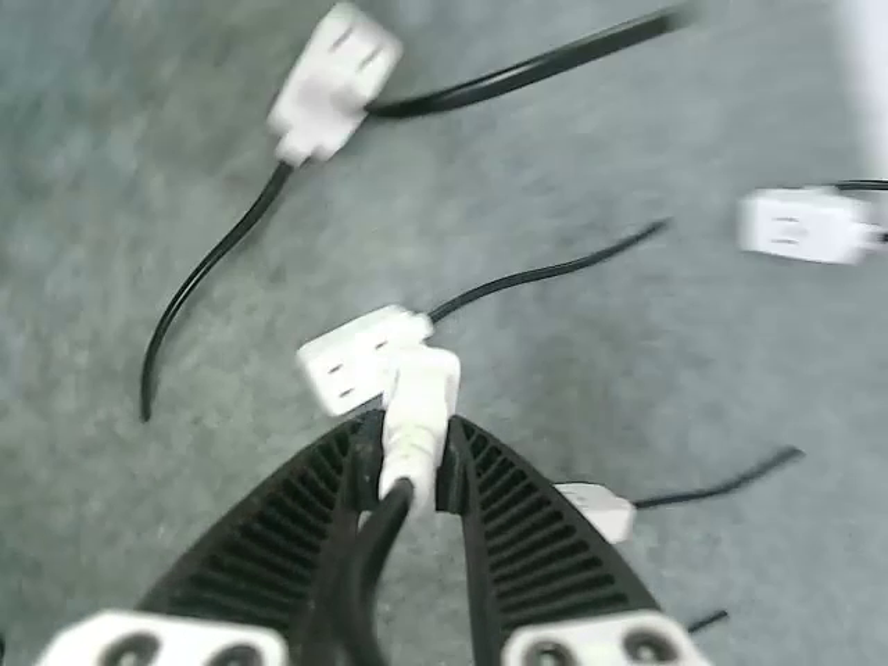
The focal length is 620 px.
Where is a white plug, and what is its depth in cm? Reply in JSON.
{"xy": [347, 63], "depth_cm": 24.1}
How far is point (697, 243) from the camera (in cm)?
34.2
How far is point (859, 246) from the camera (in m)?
0.312
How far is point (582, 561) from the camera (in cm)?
9.1
